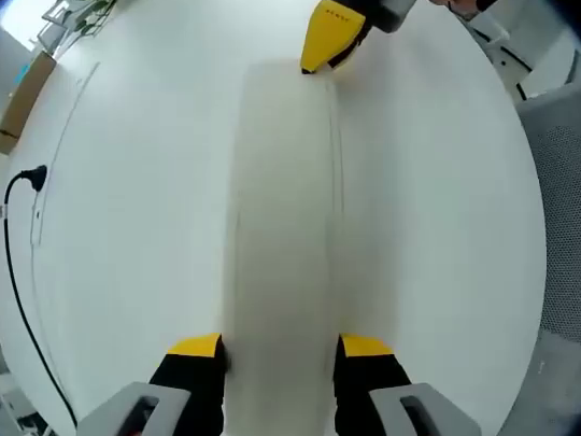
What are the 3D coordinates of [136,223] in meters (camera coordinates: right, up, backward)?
(-0.116, -0.002, -0.144)

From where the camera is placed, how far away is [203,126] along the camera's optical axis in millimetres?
153

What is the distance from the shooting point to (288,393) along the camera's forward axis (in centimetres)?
8.5

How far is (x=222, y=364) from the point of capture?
0.087 m

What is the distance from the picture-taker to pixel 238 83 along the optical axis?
15.8 cm

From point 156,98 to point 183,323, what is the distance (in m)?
0.194

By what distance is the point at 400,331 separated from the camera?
118 millimetres

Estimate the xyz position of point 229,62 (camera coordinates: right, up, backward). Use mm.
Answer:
(-54, 140, -165)

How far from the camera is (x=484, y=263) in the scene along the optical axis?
120 mm

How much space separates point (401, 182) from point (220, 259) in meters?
0.126

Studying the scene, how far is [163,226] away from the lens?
5.56 inches

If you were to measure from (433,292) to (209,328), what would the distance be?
14.7cm

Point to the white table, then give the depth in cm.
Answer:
(135, 186), 14.9 cm

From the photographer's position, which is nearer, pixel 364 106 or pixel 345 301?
pixel 345 301

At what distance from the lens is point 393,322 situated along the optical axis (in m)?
0.120

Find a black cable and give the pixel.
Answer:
(9,252)

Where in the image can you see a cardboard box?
(23, 100)

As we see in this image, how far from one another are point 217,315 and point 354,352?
0.085 m

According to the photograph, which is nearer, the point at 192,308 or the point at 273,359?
the point at 273,359

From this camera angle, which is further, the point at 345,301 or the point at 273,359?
the point at 345,301
